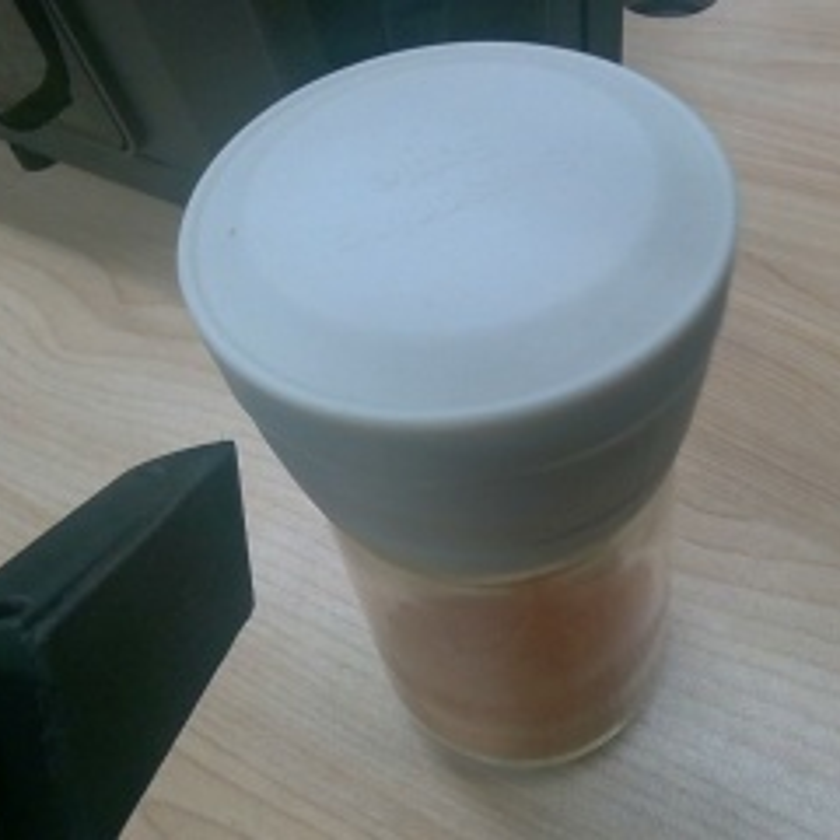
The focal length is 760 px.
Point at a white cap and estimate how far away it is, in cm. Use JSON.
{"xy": [460, 229], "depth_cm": 7.1}
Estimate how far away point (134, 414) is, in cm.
23.0
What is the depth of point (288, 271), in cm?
6.9
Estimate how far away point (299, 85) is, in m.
0.219
